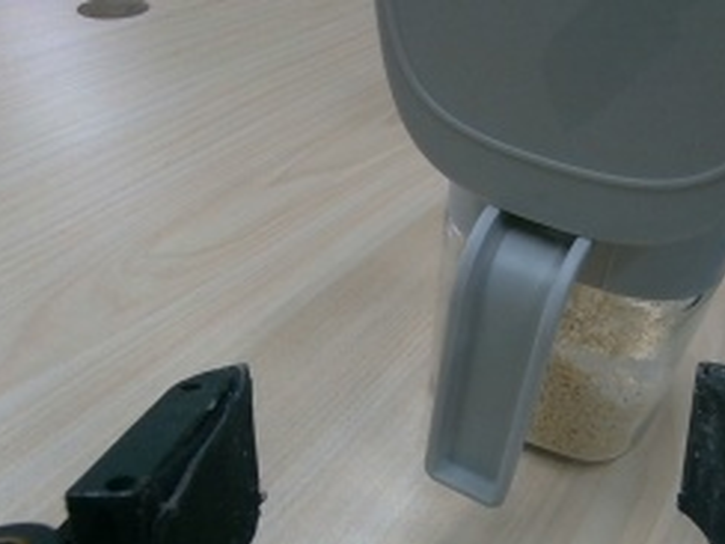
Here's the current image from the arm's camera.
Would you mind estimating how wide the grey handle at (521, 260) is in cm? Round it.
Around 2cm, I'd say.
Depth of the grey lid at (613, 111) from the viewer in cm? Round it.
Somewhere near 11cm.
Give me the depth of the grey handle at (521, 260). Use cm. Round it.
Maybe 13cm.
